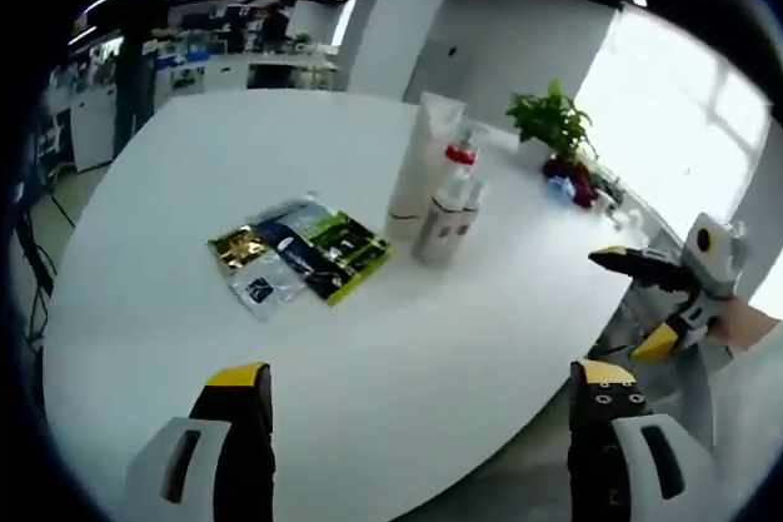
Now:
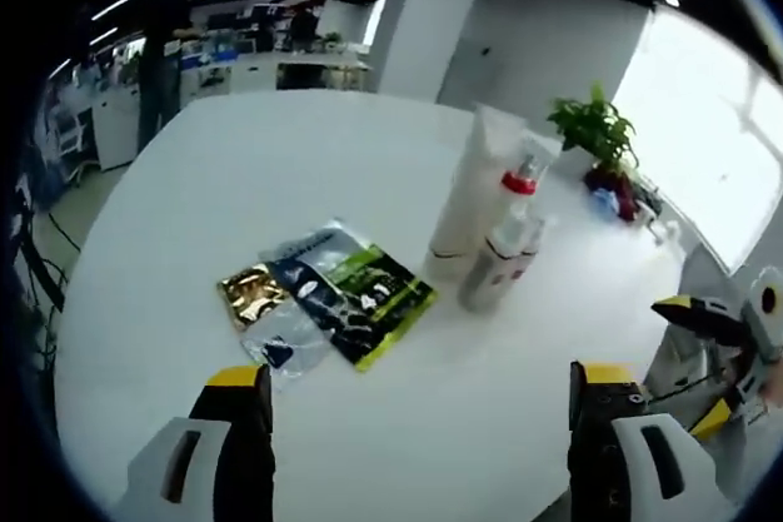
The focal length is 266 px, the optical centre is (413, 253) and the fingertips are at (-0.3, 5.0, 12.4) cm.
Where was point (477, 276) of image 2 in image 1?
[426, 230]
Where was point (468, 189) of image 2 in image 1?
[416, 159]
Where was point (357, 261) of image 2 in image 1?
[327, 223]
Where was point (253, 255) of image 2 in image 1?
[240, 219]
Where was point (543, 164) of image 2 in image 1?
[482, 141]
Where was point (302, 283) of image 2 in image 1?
[281, 239]
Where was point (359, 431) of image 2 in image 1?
[331, 353]
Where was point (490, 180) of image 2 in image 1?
[435, 153]
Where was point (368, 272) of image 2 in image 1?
[336, 231]
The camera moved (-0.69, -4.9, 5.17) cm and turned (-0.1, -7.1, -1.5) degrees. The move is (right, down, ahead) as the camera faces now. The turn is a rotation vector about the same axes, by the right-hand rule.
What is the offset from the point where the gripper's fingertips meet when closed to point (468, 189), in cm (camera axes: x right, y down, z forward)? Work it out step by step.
Match in image 1: (416, 159)
Lens distortion: too large to triangulate
Depth ≈ 22.3 cm
Right of the camera ≈ 4.8 cm
Down from the camera ≈ -5.5 cm
From the fingertips = (right, down, depth) − fingertips = (4.8, -5.5, 22.3) − (-0.3, 5.0, 12.4) = (5.1, -10.5, 9.9) cm
Between the fingers? no
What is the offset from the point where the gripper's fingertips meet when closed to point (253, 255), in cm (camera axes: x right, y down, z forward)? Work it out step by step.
Match in image 1: (240, 219)
Lens distortion: too large to triangulate
Depth ≈ 24.6 cm
Right of the camera ≈ -17.1 cm
Down from the camera ≈ 0.3 cm
From the fingertips = (right, down, depth) − fingertips = (-17.1, 0.3, 24.6) − (-0.3, 5.0, 12.4) = (-16.8, -4.7, 12.2) cm
Between the fingers? no
